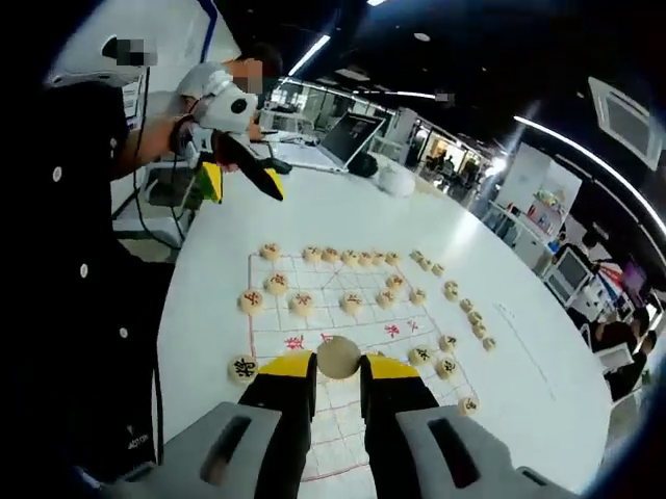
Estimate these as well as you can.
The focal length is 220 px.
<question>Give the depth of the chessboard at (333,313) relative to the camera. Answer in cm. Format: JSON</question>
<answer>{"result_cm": 25.6}</answer>
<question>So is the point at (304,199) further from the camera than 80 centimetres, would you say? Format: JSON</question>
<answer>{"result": false}</answer>
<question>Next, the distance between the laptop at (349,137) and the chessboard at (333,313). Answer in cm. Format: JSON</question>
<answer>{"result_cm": 76.1}</answer>
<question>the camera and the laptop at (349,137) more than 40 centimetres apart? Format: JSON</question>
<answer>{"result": true}</answer>
